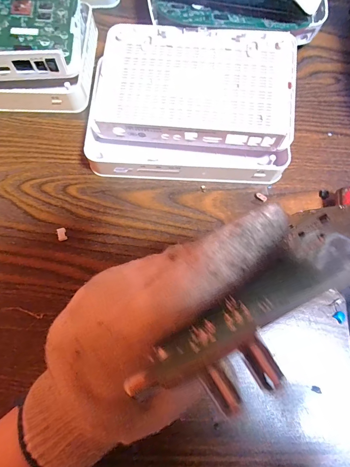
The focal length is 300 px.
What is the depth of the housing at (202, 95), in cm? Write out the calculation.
Opposite edges: (90, 104), (295, 104)
True span ~ 19.2 cm
Apparent span = 295 - 90 = 205 px
Depth = focal length * true span / apparent span = 300 * 19.2 / 205 = 28.1 cm
